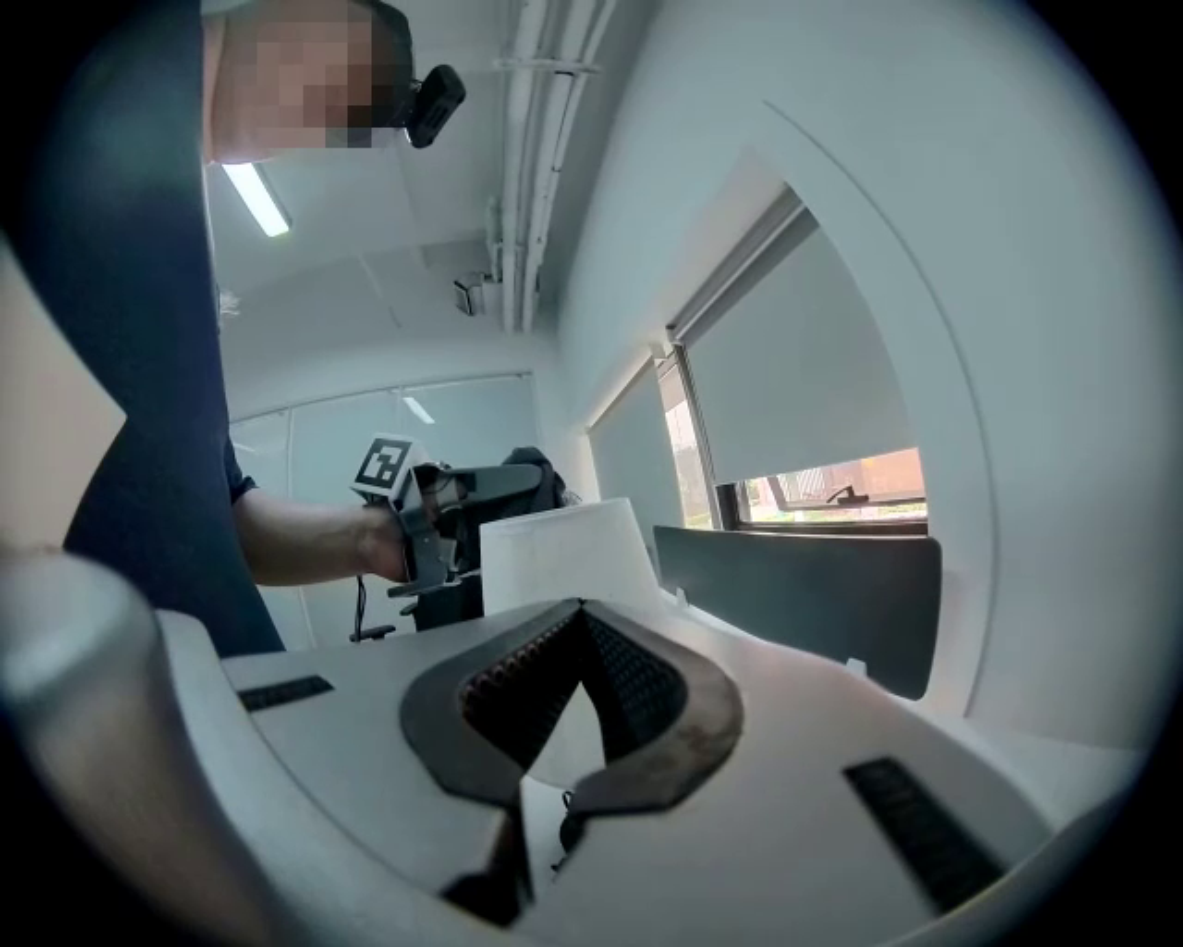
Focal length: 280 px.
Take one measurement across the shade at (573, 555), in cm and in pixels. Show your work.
True size ≈ 10.2 cm
Endpoints: (480, 559), (645, 552)
Apparent size = √((645 − 480)² + (559 − 552)²) = 165 px
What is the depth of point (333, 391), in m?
2.153
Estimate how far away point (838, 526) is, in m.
0.651
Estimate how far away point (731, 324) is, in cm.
78.4
